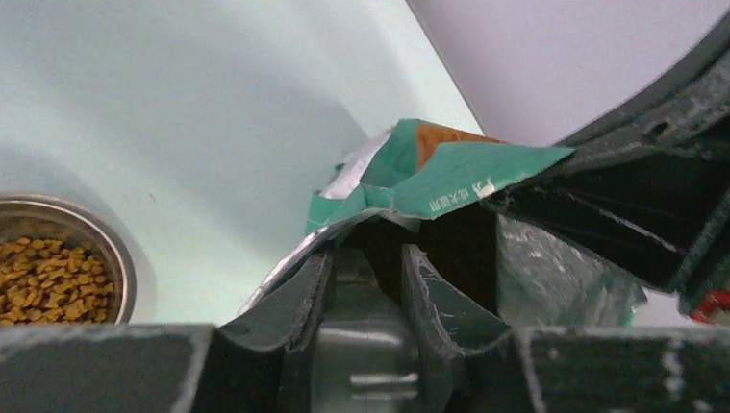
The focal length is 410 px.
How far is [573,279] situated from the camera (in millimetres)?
195

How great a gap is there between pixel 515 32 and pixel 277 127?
0.420m

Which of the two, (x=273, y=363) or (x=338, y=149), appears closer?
(x=273, y=363)

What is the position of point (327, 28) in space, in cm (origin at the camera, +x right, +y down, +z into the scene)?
(-5.0, -23.8, 54.9)

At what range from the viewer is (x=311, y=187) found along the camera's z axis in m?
0.454

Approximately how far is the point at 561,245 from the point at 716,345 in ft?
0.595

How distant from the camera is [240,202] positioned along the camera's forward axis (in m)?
0.407

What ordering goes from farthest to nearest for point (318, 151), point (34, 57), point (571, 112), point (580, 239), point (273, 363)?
point (571, 112) > point (318, 151) > point (34, 57) > point (580, 239) > point (273, 363)

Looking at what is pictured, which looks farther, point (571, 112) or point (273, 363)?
point (571, 112)

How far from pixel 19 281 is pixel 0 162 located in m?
0.101

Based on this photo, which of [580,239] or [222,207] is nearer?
[580,239]

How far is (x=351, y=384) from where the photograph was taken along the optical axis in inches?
3.47

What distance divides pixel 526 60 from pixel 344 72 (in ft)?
0.998

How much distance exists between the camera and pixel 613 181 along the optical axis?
0.472 ft

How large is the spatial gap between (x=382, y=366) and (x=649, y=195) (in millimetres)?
115

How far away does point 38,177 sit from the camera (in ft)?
1.076

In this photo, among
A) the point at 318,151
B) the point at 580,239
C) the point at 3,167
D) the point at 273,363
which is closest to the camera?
the point at 273,363

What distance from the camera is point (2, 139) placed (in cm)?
32.4

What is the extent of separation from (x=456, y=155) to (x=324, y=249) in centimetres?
6.8

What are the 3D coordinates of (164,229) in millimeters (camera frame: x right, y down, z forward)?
(-173, 20, 363)

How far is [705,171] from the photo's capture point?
4.86 inches

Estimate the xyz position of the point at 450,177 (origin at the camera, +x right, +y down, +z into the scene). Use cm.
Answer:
(3.2, -1.1, 15.2)

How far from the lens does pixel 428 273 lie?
0.369ft
